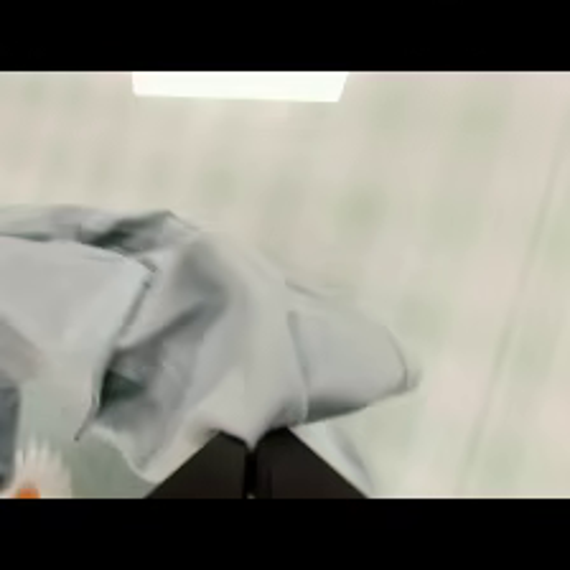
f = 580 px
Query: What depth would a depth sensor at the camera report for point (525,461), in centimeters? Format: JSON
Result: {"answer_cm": 40.3}
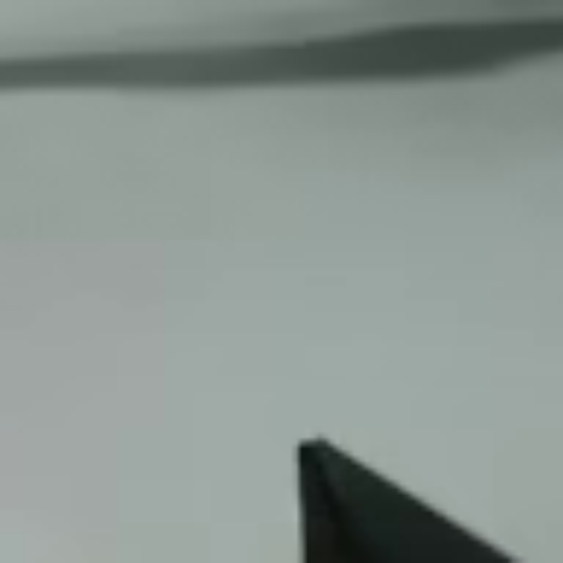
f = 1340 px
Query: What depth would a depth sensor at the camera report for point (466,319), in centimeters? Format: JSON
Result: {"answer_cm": 23.3}
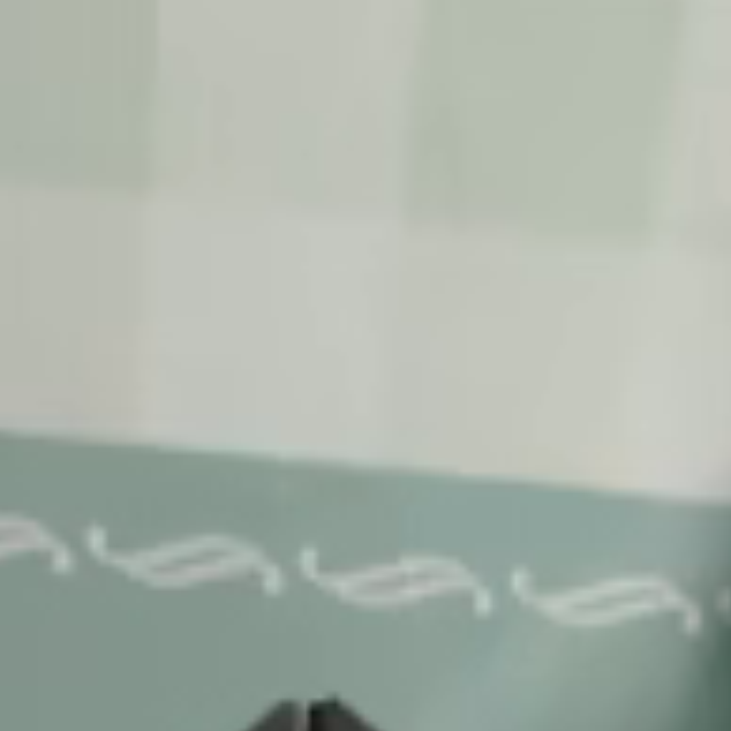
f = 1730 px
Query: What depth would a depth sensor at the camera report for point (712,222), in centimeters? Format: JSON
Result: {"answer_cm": 28.9}
